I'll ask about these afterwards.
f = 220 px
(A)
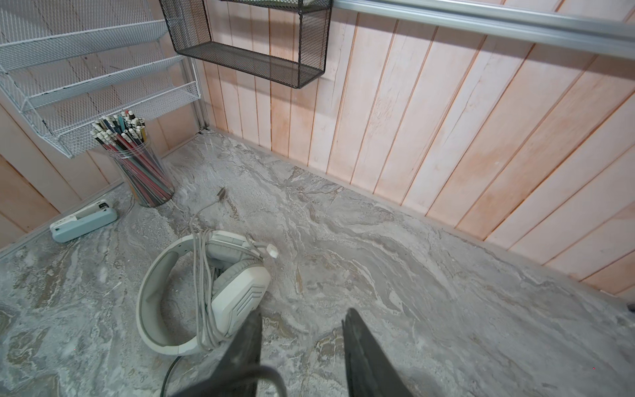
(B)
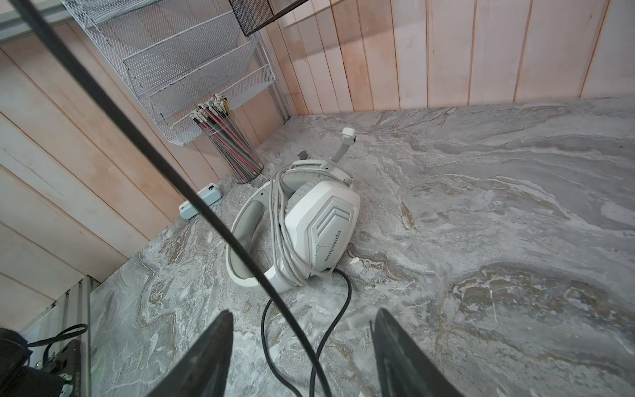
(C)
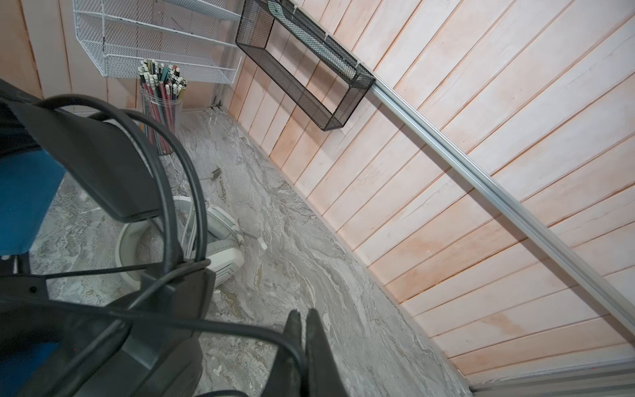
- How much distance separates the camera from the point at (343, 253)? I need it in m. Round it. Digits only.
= 0.66
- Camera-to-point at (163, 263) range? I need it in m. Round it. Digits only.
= 0.12
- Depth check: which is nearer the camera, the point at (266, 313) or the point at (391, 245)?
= point at (266, 313)
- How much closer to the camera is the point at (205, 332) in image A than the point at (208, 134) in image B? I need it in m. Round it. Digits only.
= 0.19
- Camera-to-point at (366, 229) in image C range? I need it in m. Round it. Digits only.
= 0.68
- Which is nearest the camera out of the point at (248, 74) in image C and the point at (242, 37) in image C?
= point at (242, 37) in image C
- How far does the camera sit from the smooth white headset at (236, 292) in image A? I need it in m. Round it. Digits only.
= 0.31
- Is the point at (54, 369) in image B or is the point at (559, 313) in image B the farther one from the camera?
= point at (54, 369) in image B
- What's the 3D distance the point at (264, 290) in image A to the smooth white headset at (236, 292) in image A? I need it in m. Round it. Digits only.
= 0.06
